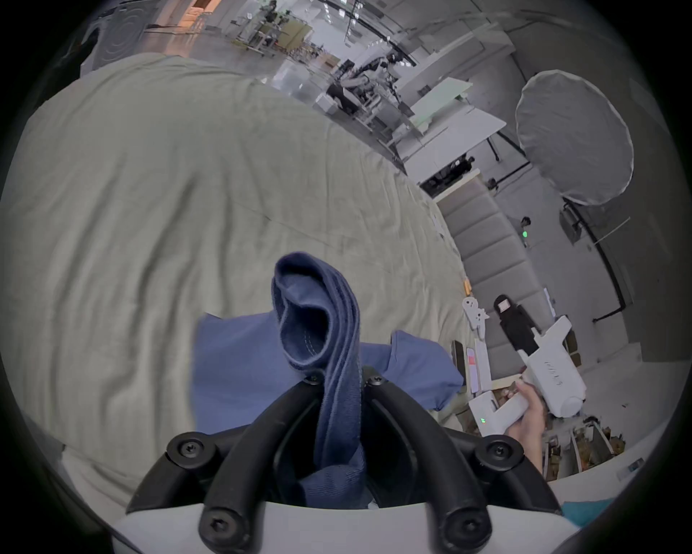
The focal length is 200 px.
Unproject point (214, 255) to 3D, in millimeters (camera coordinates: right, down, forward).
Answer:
(-162, -28, 219)

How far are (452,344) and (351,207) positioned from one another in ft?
1.586

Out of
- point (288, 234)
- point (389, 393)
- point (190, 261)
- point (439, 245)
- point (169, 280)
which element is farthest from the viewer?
point (439, 245)

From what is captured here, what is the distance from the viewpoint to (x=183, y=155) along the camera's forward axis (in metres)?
0.223

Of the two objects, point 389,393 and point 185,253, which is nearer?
point 389,393

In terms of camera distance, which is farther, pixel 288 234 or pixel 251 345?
pixel 288 234

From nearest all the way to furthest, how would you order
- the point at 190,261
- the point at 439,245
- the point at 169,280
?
1. the point at 169,280
2. the point at 190,261
3. the point at 439,245

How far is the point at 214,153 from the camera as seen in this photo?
0.268 m

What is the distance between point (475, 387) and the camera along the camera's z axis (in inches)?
21.45

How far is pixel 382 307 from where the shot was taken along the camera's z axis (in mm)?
394

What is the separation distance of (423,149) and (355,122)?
128.6 centimetres

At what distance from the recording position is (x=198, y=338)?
0.172m

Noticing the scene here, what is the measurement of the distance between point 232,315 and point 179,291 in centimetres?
6.8

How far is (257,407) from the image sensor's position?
168 millimetres

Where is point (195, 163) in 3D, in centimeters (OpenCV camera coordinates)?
(-24.0, -18.2, 23.6)

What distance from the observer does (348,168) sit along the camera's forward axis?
1.883ft

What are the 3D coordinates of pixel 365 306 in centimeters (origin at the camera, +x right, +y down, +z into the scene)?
(3.4, 5.0, 36.2)

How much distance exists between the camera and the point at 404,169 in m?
3.158

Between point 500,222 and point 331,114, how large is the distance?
8.956 feet

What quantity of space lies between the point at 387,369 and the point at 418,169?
3237mm

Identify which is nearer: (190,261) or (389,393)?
(389,393)

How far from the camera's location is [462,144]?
6.951 ft

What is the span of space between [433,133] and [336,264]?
372.7 cm
